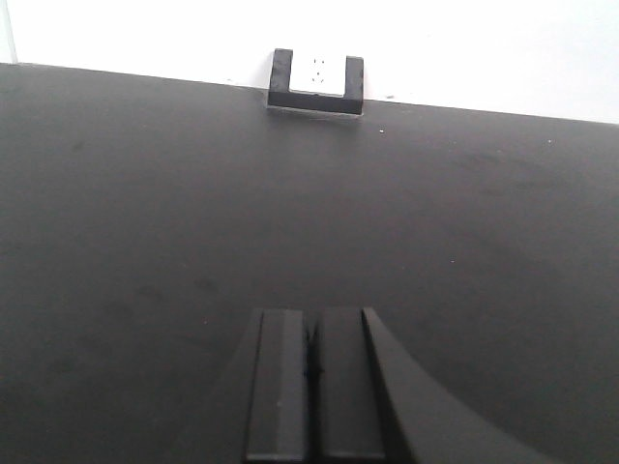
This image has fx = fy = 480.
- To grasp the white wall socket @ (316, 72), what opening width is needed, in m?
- 0.083 meters
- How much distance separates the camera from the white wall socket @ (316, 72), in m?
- 0.747 meters
